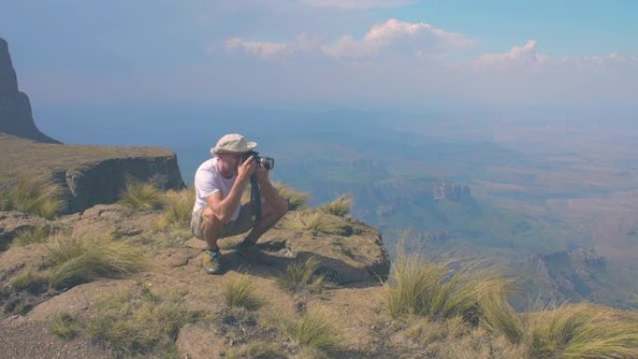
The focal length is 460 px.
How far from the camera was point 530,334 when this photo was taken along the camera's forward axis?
183 inches

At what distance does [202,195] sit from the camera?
20.6 ft

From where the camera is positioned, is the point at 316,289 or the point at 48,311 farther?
the point at 316,289

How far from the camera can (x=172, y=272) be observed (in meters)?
6.26

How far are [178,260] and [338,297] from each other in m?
2.46

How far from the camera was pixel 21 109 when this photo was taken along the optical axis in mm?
34062

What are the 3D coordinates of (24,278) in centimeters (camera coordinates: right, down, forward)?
(-353, 119, 554)

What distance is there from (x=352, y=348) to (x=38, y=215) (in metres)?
7.27

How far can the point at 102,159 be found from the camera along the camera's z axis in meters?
13.6

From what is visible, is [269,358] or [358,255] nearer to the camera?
[269,358]

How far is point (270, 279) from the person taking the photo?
621cm

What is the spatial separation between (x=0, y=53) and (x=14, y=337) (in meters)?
40.2

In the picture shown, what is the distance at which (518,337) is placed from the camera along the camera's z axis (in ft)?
15.7

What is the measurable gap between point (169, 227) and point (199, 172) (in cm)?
237

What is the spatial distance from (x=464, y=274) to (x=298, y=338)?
7.47 ft

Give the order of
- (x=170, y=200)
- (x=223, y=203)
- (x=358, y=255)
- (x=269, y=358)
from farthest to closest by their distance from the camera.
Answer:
(x=170, y=200) → (x=358, y=255) → (x=223, y=203) → (x=269, y=358)

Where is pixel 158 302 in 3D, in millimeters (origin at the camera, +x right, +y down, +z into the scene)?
(-1808, 1384, 5188)

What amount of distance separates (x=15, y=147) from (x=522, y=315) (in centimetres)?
1625

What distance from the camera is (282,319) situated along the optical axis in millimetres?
4977

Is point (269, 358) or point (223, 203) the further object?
point (223, 203)

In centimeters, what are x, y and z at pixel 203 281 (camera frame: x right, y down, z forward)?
(-149, 132, 598)

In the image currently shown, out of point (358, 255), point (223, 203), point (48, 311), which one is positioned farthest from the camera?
point (358, 255)

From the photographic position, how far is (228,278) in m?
6.06
